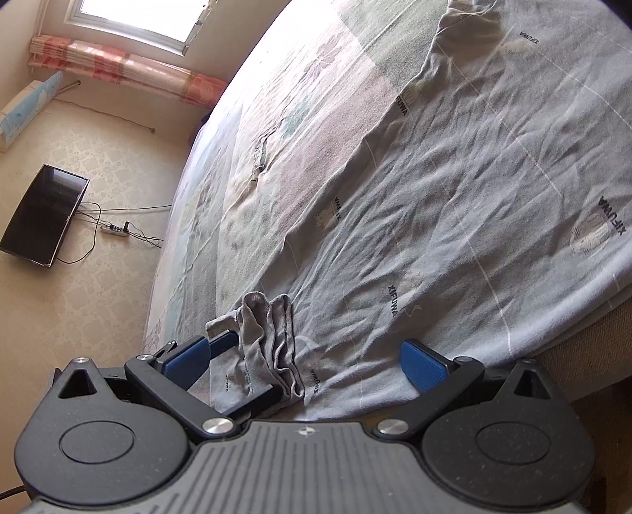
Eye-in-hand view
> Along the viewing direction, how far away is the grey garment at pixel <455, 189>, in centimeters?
roughly 14.1 centimeters
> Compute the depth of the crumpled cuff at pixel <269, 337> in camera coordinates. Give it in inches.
roughly 9.1 inches
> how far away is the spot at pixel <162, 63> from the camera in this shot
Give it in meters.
roughly 1.927 meters
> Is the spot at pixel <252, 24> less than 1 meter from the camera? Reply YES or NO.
NO
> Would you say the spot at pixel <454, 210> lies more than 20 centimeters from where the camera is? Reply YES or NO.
NO
